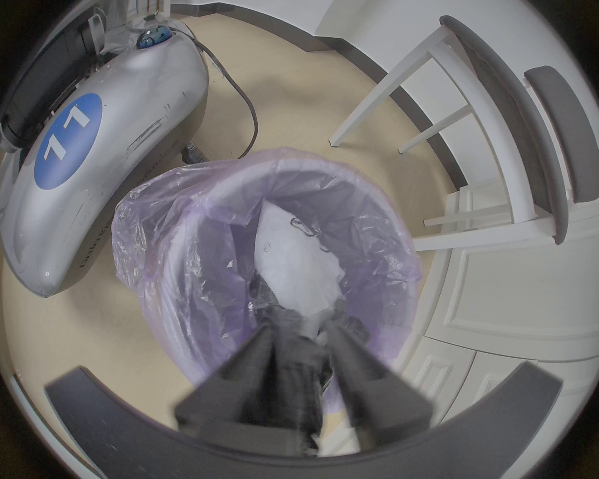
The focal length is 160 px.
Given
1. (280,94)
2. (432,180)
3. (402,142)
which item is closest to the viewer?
(280,94)

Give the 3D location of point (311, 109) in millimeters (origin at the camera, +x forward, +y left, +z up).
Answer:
(440, -39, 426)

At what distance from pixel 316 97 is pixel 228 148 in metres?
0.388

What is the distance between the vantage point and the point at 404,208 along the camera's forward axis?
53.5cm

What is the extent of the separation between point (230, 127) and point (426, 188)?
0.829 metres

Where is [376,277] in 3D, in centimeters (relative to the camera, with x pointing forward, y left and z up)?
(16.8, -8.6, -4.2)

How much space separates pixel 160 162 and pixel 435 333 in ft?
2.325

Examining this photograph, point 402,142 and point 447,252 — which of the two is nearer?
point 447,252

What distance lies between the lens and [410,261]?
0.144 m

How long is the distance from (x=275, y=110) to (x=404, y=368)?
0.863m

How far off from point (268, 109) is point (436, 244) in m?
0.538

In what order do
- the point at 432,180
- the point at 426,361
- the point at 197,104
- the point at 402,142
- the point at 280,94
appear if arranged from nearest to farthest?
1. the point at 197,104
2. the point at 426,361
3. the point at 280,94
4. the point at 402,142
5. the point at 432,180

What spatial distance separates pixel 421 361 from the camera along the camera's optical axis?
1.079 feet

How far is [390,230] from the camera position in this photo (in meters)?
0.151

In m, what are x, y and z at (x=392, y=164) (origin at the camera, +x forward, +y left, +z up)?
(0.545, -0.365, 0.293)

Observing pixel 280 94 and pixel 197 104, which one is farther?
pixel 280 94

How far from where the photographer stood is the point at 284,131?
395 mm

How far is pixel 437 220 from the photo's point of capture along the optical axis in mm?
513

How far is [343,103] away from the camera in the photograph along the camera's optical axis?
0.499m

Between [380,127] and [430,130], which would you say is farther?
[380,127]

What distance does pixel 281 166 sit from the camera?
4.56 inches

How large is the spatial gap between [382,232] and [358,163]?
412 mm

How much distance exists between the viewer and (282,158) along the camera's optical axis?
11.6cm
